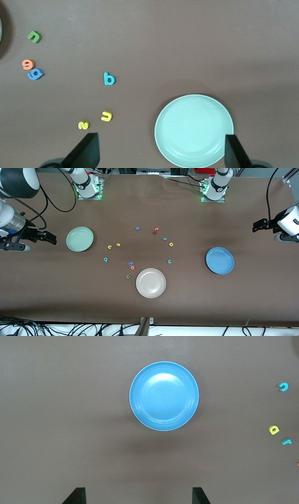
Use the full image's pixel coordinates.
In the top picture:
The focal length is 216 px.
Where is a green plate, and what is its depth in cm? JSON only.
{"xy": [194, 130], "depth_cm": 56.0}
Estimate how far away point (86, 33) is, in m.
0.524
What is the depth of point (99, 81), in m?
0.541
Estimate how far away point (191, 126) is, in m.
0.559
